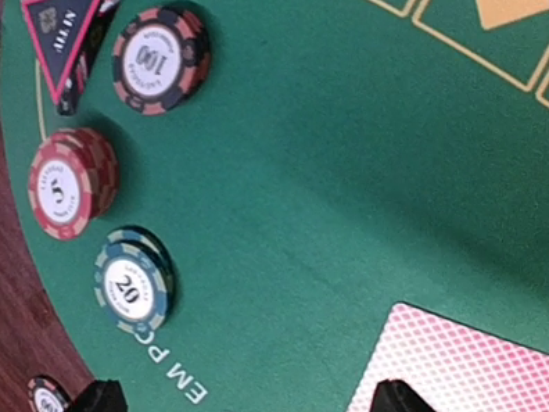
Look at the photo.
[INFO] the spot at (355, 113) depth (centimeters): 14.7
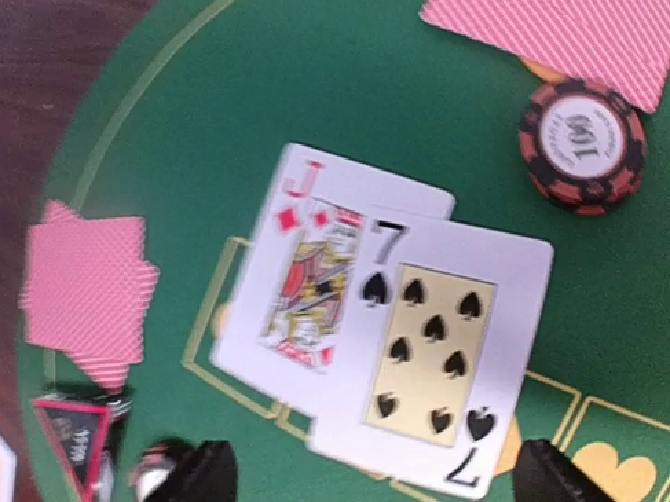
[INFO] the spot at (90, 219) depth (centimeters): 20.4
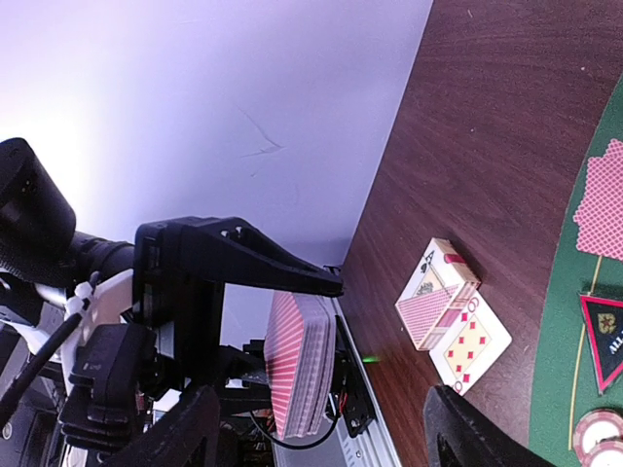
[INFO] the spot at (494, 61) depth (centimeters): 26.1
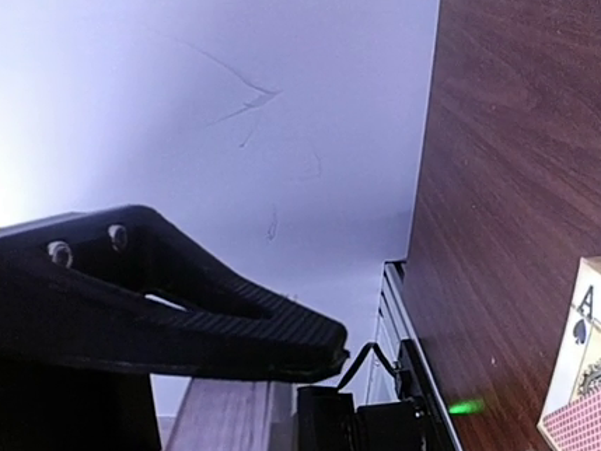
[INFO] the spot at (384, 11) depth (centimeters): 41.0
